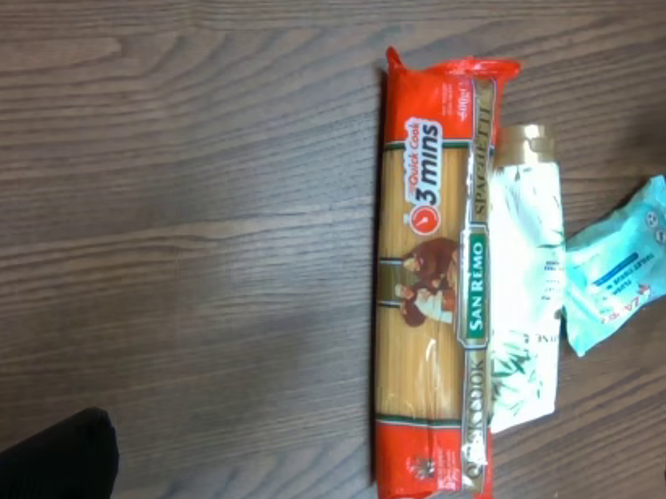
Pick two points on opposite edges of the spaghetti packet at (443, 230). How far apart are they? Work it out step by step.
Actual size: about 28.3 cm
Edge pixels: (428, 495), (453, 62)
Size in pixels = sqrt((453 - 428)^2 + (495 - 62)^2) = 434 px
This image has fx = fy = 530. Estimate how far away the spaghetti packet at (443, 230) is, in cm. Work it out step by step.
Distance from the camera = focal length * actual size / size in pixels = 530 * 28.3 / 434 = 34.6 cm
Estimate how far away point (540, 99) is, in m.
0.401
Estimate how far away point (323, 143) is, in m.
0.361
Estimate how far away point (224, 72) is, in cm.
34.6
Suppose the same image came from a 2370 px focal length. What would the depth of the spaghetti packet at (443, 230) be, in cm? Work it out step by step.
Distance from the camera = focal length * actual size / size in pixels = 2370 * 28.3 / 434 = 154.5 cm
